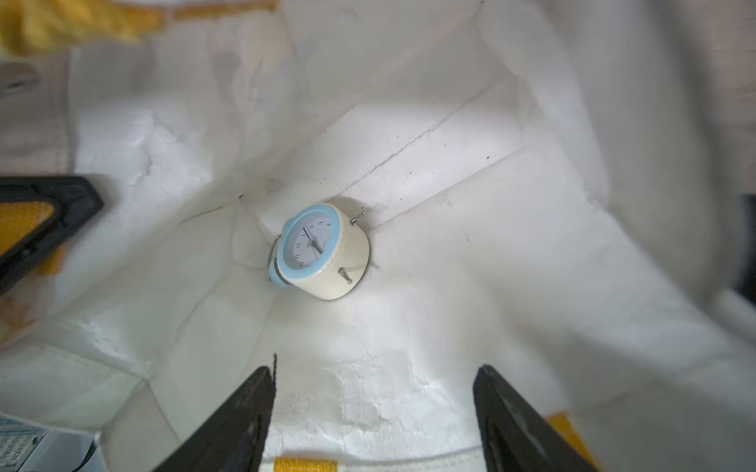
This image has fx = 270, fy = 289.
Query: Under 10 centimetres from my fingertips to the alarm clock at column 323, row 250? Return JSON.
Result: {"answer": false}
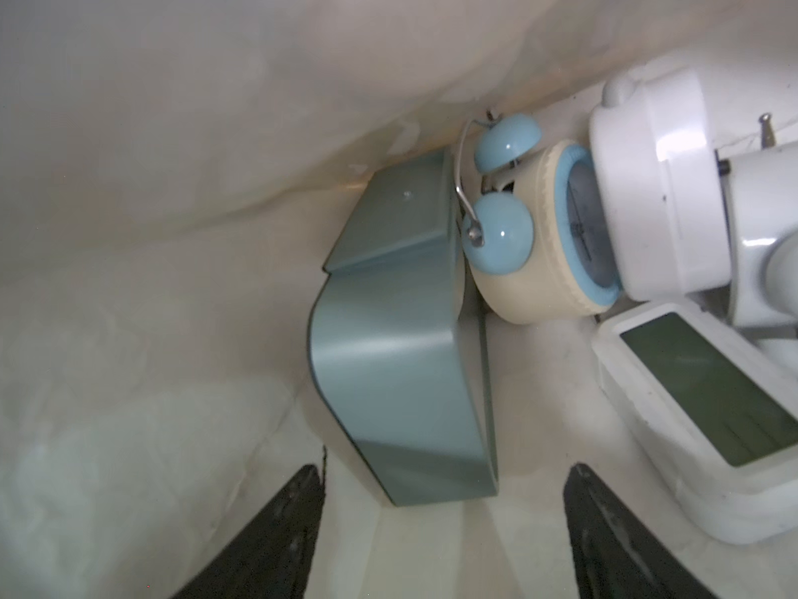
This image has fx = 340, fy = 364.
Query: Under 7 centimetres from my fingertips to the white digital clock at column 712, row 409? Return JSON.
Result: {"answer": false}
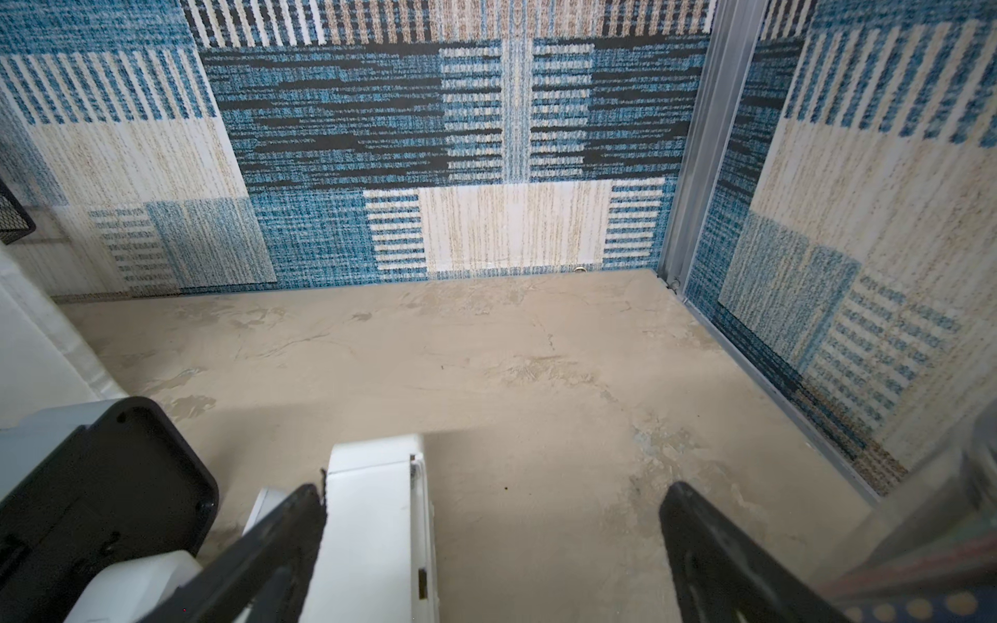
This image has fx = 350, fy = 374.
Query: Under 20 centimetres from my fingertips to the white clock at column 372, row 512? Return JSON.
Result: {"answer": true}
